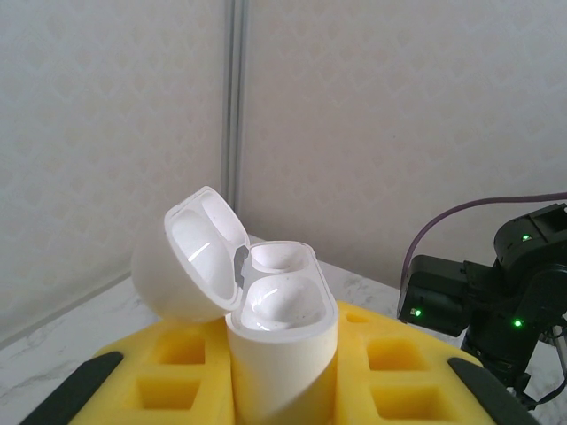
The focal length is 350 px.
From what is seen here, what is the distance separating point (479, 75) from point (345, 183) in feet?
1.023

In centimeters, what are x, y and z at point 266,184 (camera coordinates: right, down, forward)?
(-3.6, -6.8, 85.9)

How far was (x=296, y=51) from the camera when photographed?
708 millimetres

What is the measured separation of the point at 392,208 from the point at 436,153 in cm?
14.1

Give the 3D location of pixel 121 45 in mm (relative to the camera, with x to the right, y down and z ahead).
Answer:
(-242, -254, 524)

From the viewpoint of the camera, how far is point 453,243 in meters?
0.685

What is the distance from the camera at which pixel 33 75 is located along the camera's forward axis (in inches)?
16.88

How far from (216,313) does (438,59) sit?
2.160 feet

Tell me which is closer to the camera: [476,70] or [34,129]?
[34,129]

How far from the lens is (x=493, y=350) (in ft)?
1.051

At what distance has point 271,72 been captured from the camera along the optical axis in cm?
75.0

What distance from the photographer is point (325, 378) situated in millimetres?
66

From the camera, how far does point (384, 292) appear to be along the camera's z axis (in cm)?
67.8

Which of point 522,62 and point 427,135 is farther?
point 427,135

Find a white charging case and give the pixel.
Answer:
(283,328)

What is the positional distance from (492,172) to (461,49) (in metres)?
0.217

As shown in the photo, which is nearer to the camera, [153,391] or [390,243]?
[153,391]

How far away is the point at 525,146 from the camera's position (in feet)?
1.880
